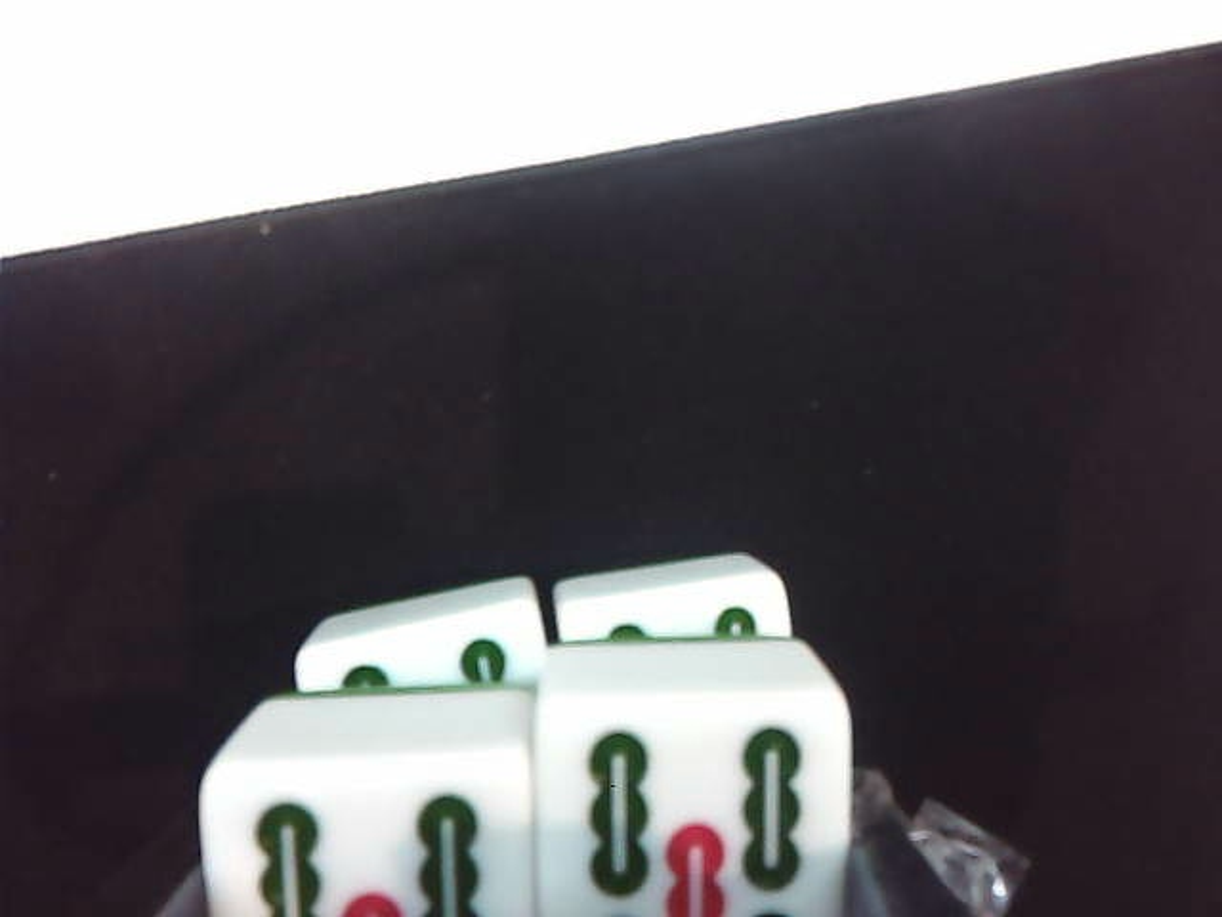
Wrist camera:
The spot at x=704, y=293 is 0 centimeters above the table.
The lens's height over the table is 14 centimeters.
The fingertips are 5 centimeters off the table.
